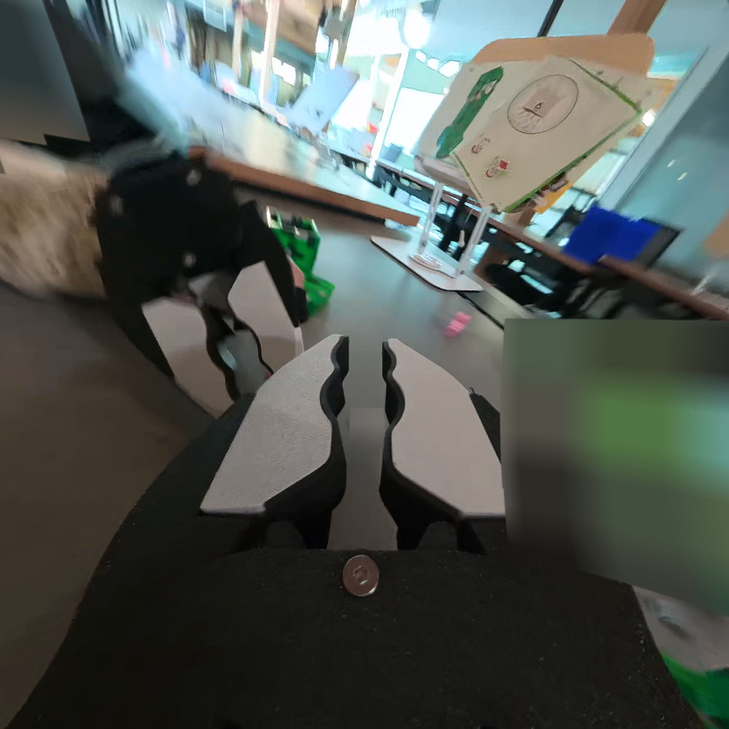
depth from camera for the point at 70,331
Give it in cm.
20.1

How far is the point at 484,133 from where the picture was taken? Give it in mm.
456

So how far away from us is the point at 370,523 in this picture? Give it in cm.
17.0

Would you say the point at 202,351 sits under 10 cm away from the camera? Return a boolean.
false

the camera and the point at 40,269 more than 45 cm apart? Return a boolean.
false

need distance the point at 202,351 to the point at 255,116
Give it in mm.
1928

